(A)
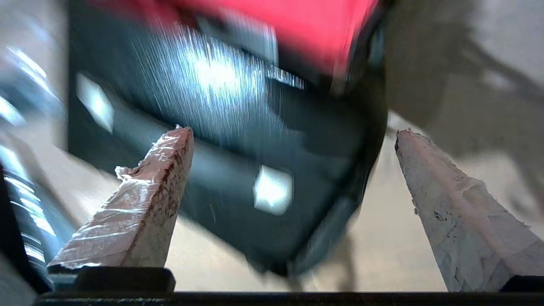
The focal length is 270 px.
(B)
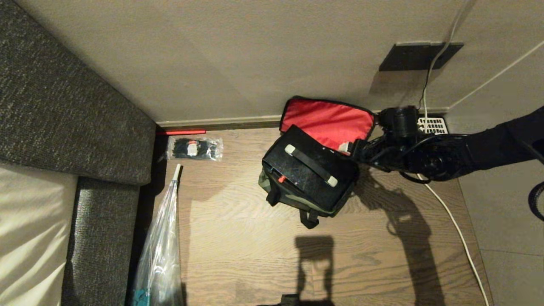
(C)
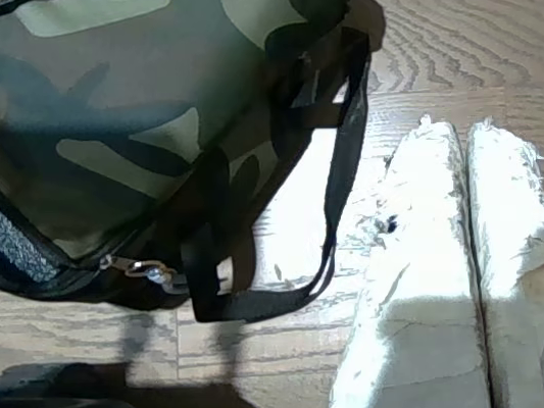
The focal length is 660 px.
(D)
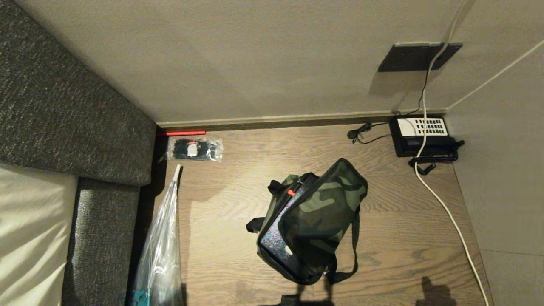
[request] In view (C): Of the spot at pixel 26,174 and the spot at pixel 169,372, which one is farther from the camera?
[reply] The spot at pixel 169,372.
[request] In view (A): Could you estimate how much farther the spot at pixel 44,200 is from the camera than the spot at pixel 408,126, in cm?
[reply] Around 25.9cm.
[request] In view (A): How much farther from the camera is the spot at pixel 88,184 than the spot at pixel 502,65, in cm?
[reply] Around 26.3cm.
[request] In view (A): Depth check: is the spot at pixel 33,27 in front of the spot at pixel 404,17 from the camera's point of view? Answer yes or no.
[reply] No.
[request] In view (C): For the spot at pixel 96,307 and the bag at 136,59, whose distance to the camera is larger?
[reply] The spot at pixel 96,307.
